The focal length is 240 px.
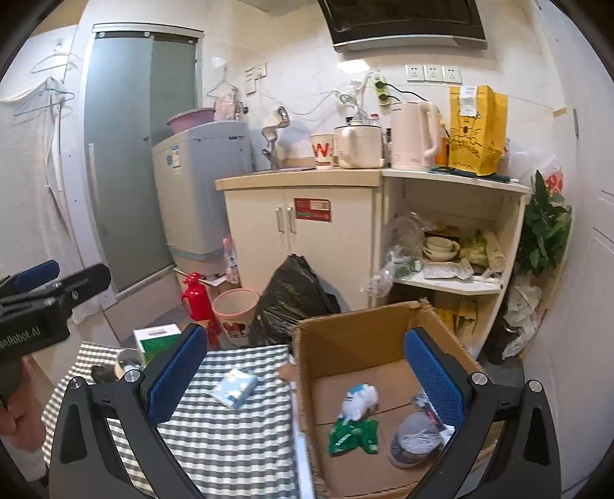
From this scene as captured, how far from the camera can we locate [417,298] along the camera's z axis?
3.457 feet

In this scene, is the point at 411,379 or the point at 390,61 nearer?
the point at 411,379

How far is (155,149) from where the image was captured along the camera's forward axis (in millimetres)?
1018

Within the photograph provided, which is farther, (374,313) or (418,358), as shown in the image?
(374,313)

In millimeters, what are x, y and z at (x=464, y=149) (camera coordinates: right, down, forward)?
(523, -360, 602)

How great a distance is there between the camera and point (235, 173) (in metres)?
1.16

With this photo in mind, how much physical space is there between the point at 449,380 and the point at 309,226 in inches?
31.52

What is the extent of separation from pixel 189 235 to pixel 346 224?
0.81m

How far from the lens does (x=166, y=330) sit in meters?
0.37

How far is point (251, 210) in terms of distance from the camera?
3.165 ft

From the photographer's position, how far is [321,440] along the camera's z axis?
28.5 cm

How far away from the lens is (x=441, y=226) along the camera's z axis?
2.891ft

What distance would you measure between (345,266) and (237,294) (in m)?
0.62

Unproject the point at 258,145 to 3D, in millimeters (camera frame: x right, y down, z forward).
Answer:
(-296, -682, 1304)

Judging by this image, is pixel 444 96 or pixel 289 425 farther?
pixel 444 96

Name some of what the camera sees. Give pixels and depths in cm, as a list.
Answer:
- white toy [361,397]: 31.1 cm
- green sachet [351,436]: 27.0 cm
- round tub [413,441]: 20.0 cm
- cardboard box [361,330]: 37.0 cm

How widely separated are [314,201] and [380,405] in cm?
65.0

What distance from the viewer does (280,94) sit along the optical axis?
3.585 ft
